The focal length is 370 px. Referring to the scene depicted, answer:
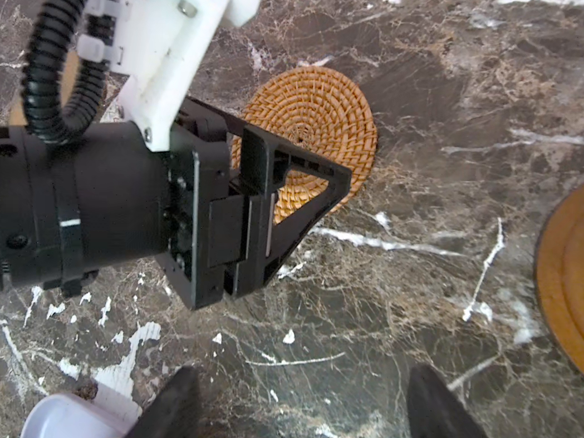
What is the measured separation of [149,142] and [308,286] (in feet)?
0.444

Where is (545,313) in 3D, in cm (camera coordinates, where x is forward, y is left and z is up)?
(18.3, -12.2, -4.1)

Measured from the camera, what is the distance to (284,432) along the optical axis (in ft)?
0.779

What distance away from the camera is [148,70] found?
137 mm

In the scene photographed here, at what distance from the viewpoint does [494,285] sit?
0.202 m

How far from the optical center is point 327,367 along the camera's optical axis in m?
0.233

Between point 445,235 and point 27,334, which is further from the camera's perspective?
point 27,334

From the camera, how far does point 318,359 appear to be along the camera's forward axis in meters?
0.235

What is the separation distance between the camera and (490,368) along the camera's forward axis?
199 mm

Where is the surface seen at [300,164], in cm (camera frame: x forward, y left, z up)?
(16.8, -0.4, 2.3)

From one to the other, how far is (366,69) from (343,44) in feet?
0.087

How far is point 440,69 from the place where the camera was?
0.227m

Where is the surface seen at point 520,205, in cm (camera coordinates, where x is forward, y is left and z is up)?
(20.1, -12.4, 0.7)

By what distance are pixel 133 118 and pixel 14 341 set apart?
287 mm

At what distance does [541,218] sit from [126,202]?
20.1 cm

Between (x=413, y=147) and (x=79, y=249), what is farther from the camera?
(x=413, y=147)

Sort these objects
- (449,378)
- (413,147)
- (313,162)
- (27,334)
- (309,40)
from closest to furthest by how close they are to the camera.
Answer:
(313,162) < (449,378) < (413,147) < (309,40) < (27,334)

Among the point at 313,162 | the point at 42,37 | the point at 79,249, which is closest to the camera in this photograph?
the point at 42,37

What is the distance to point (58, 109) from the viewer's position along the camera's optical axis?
11.3 centimetres

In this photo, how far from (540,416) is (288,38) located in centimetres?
26.4

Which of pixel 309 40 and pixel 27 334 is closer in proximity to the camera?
pixel 309 40

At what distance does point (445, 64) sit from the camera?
0.743 ft

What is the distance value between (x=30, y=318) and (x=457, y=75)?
15.02 inches
